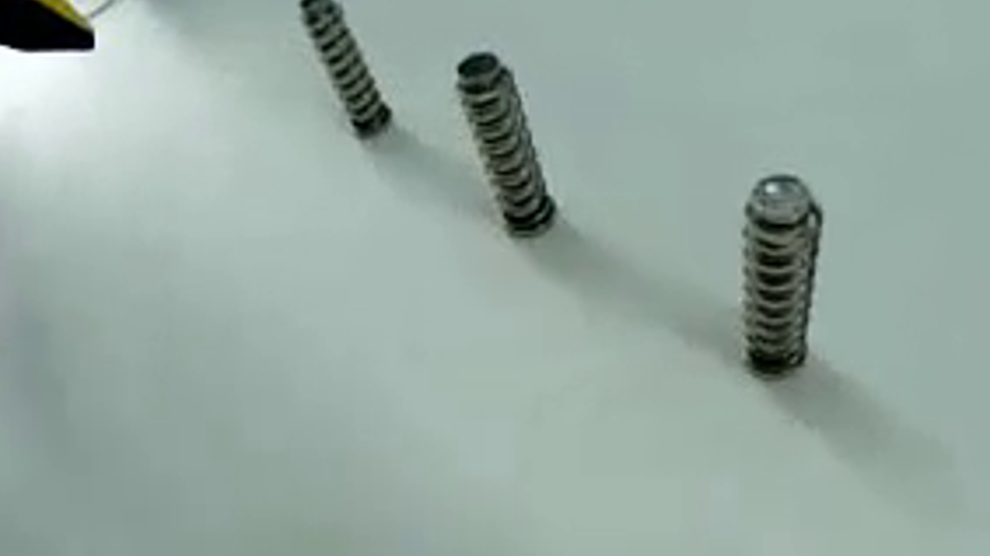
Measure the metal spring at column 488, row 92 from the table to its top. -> It's 5.7 cm tall.
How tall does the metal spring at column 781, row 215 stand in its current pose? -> Its top is 5.7 cm up.
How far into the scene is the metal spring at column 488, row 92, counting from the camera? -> About 17.6 cm from the camera.
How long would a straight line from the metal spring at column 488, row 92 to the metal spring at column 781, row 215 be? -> About 8.1 cm apart.
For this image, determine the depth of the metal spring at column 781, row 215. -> Close to 13.5 cm.
